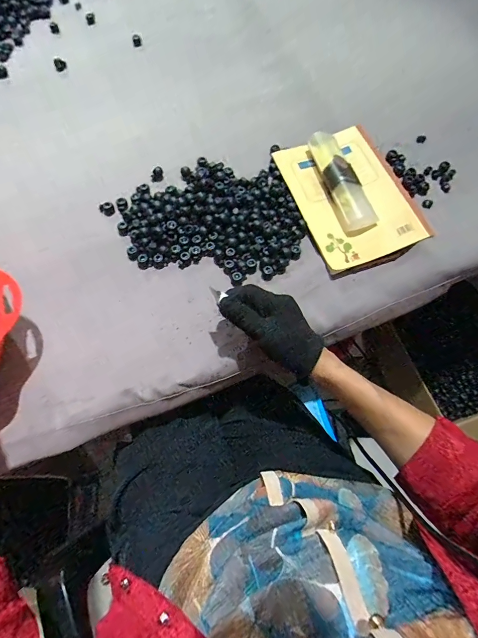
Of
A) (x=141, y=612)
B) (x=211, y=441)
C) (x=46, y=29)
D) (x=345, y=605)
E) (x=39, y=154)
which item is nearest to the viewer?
(x=345, y=605)

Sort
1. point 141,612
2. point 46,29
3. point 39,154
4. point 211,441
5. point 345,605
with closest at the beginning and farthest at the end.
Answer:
point 345,605 → point 141,612 → point 211,441 → point 39,154 → point 46,29

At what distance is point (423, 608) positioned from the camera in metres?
0.239

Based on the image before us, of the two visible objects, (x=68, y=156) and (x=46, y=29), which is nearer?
(x=68, y=156)

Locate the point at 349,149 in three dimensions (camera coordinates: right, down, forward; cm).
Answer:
(16.3, -25.0, 49.9)

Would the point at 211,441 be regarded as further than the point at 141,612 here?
Yes

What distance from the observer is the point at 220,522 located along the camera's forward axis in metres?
0.343

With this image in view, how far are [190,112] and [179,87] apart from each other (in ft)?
0.161

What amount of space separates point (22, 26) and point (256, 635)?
0.936 meters

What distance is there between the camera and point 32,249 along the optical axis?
0.453m

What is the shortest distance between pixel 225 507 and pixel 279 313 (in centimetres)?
21.5

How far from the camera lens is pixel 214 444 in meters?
0.435

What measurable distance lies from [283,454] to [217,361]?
5.92 inches

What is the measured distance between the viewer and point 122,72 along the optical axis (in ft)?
1.928

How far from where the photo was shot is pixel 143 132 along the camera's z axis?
1.906 feet

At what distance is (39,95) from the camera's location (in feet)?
1.861

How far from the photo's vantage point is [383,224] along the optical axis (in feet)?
1.474

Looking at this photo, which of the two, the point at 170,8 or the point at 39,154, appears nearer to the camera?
the point at 39,154

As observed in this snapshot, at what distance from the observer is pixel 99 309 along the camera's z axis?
1.386 feet

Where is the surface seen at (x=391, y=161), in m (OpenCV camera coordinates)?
(0.218, -0.226, 0.482)

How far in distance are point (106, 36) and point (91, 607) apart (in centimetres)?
85.8

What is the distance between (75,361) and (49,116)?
440 millimetres

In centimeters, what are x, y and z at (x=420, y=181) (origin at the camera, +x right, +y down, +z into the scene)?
(25.3, -19.2, 47.0)
